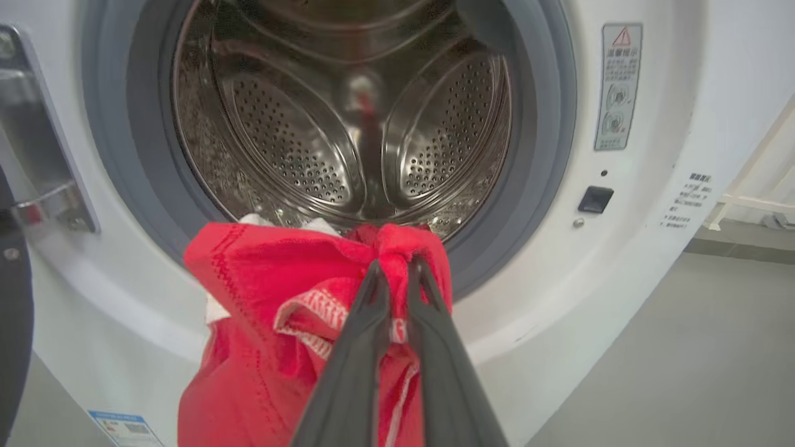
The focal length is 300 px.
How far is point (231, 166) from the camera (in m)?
0.530
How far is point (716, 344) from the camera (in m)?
0.819
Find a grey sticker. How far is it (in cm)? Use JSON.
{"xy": [618, 87], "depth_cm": 19.6}
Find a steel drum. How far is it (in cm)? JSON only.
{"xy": [348, 124], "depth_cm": 54.5}
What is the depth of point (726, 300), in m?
1.011
